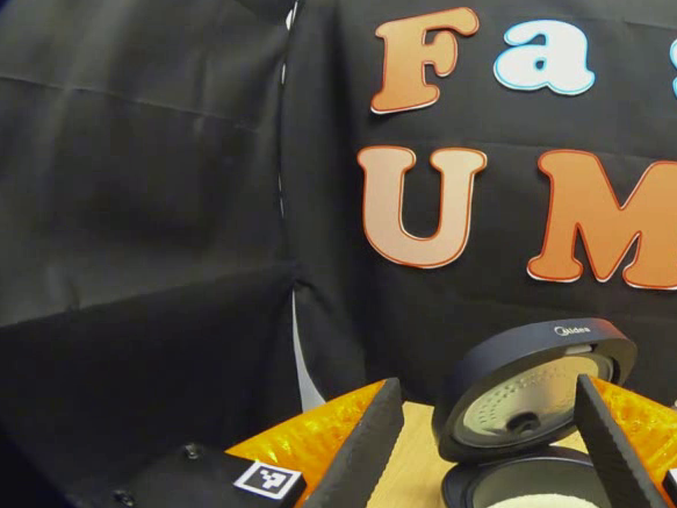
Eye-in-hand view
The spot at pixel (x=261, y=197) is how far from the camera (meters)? About 0.948 meters.
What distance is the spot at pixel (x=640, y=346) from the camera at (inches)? Maybe 23.2 inches.
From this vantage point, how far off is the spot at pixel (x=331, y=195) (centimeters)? 97.1 centimeters from the camera.
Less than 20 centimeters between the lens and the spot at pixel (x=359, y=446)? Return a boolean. true
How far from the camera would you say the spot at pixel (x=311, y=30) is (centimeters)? 92.6 centimeters or so.
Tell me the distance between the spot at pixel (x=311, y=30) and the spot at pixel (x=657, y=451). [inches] Close to 47.0 inches.
